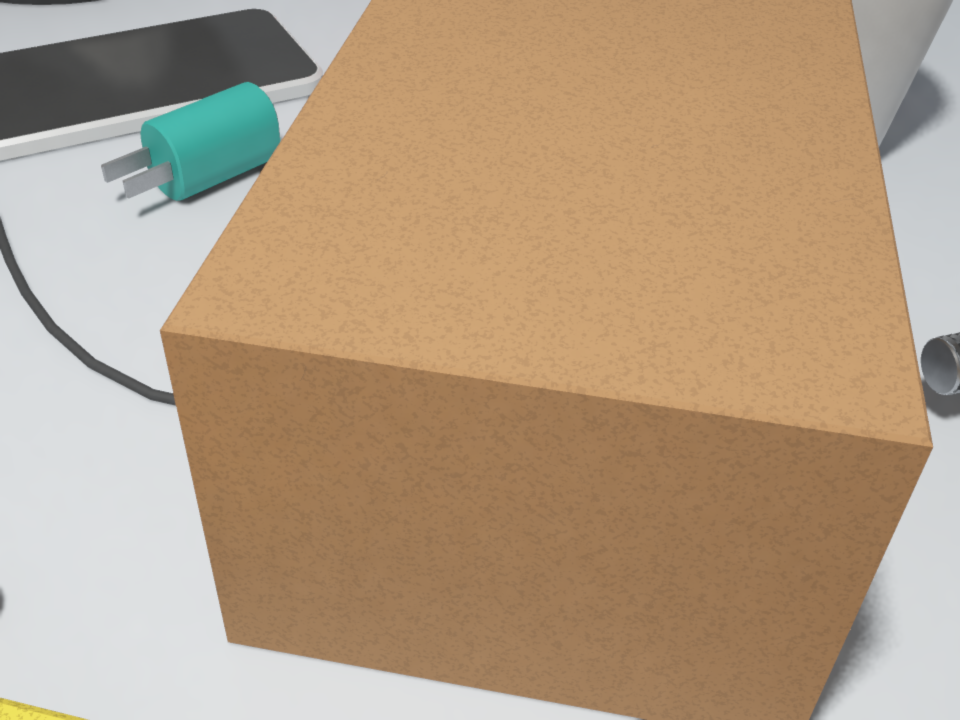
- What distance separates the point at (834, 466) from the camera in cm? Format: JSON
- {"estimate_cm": 16.7}
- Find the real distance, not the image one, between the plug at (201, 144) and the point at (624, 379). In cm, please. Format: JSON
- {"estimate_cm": 22.7}
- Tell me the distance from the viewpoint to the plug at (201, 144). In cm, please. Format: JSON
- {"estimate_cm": 35.0}
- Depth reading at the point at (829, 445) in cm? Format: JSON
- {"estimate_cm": 16.4}
